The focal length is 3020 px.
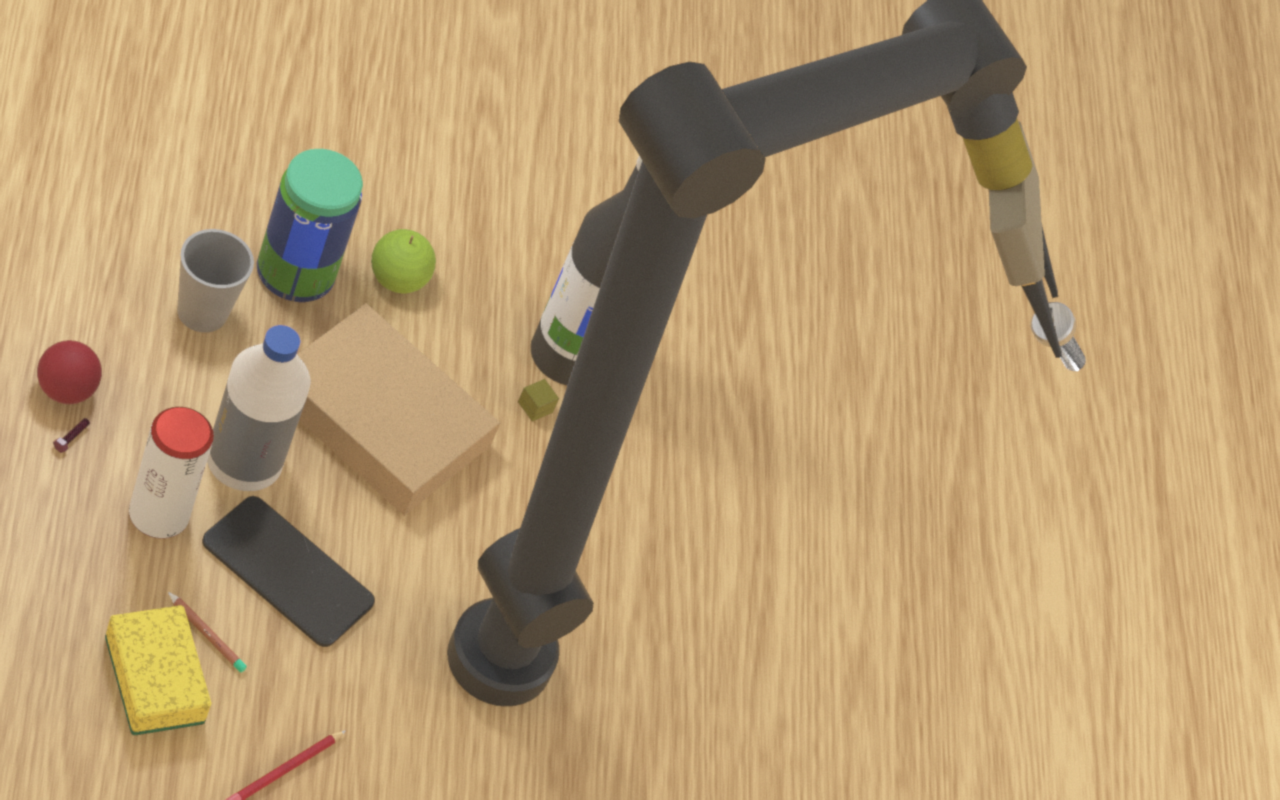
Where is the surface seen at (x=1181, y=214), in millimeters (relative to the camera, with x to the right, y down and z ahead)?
(576, -197, 3212)

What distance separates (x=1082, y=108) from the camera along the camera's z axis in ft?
10.705

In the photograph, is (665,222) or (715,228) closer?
(665,222)

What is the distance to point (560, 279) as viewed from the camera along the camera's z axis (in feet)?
9.105

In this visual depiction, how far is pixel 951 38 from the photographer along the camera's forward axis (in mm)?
2374

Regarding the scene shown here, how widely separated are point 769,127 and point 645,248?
12.1 centimetres

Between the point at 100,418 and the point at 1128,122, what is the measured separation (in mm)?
1209

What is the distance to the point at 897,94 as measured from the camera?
2275 mm

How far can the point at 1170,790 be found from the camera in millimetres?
2777

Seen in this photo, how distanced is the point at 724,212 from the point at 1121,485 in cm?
47.8

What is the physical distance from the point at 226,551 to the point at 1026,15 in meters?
1.185

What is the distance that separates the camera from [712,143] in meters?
2.006

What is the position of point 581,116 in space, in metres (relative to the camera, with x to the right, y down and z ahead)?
(-0.059, -0.286, 3.051)

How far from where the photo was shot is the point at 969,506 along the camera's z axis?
2.903 metres

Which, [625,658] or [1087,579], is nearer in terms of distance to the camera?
[625,658]

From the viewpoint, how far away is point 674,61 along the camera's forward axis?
10.274 feet
